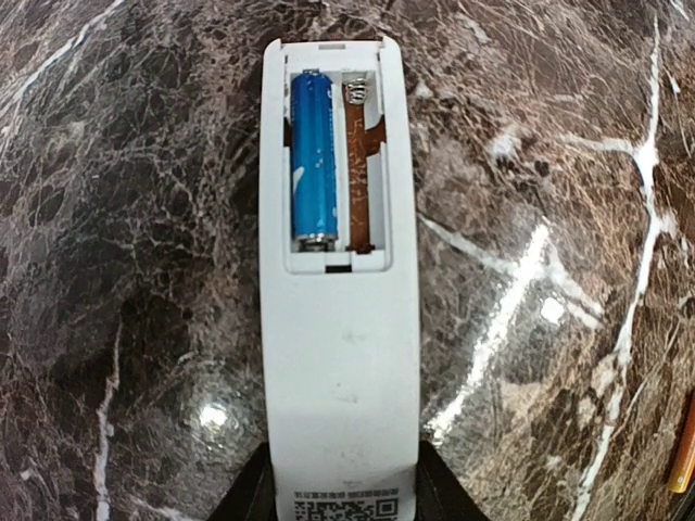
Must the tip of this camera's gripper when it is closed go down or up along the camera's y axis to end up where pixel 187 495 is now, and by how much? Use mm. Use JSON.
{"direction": "down", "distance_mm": 21}

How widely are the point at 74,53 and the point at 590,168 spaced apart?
0.666ft

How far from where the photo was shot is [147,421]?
3.88 inches

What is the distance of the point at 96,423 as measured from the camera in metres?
0.098

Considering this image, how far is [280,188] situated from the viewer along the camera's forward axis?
83 mm

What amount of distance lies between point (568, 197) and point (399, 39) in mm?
77

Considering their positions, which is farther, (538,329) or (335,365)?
(538,329)

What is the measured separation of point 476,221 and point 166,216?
0.303 ft

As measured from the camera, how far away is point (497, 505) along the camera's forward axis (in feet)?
0.317

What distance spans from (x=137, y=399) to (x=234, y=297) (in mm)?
47

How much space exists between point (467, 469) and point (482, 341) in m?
0.041

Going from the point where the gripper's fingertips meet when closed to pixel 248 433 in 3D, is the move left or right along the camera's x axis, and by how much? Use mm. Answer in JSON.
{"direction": "left", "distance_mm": 29}

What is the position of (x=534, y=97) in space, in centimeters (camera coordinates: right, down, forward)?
(6.8, -5.7, 10.8)

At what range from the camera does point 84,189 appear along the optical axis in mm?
105

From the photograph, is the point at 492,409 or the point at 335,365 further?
the point at 492,409

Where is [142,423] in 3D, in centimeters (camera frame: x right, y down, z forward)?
(-6.1, 5.1, 9.8)

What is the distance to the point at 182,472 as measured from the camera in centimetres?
9.7

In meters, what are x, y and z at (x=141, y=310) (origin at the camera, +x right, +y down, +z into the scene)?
(-0.059, 0.015, 0.101)

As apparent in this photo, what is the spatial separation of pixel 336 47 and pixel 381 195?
0.138ft

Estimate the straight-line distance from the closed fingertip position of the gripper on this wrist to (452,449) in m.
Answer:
0.032

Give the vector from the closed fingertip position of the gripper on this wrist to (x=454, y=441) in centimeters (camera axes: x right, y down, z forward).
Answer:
(3.2, 0.0, 0.6)

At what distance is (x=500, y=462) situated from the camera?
0.098 metres

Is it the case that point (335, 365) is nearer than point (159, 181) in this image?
Yes

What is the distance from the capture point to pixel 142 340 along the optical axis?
101mm

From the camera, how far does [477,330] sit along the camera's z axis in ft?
0.333
